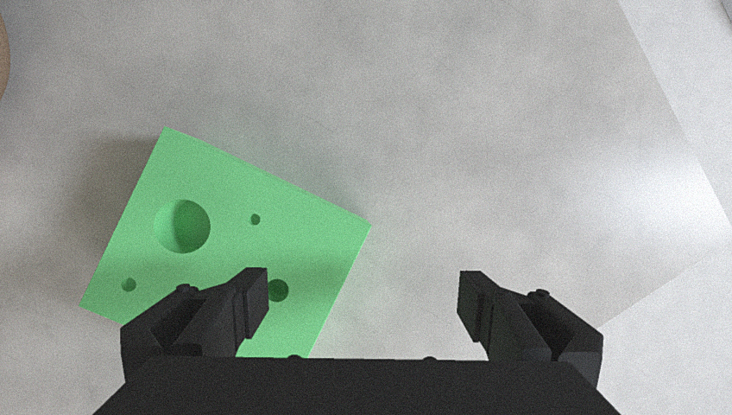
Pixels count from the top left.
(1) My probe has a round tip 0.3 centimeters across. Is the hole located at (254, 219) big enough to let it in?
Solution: yes
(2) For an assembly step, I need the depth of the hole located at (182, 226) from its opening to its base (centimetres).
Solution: ~1.9 centimeters
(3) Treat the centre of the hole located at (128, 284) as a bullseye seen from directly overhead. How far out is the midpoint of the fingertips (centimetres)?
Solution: ~12.7 centimeters
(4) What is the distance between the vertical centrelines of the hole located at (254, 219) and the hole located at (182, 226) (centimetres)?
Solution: ~3.9 centimeters
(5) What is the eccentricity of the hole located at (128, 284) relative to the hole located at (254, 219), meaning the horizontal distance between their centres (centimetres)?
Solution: ~7.6 centimeters
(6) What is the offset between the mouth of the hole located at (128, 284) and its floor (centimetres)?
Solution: ~0.4 centimeters
